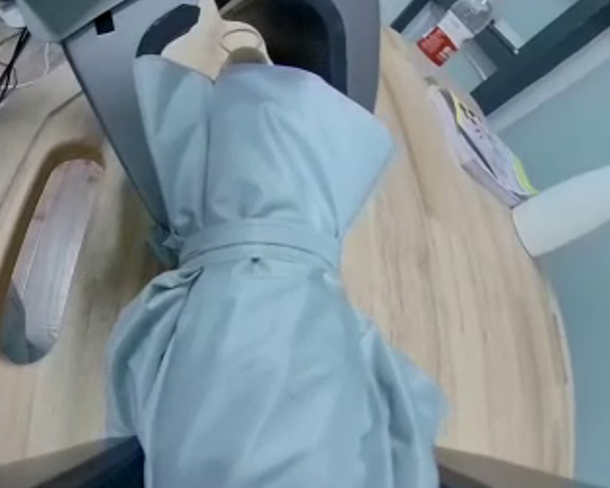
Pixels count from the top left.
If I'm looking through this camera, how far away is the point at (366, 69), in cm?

11.7

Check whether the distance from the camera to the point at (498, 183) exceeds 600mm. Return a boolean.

false

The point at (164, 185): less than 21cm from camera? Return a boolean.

true

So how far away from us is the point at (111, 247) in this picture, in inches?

5.0

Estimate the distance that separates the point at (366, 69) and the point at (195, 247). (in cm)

10.0

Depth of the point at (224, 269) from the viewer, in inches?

2.9

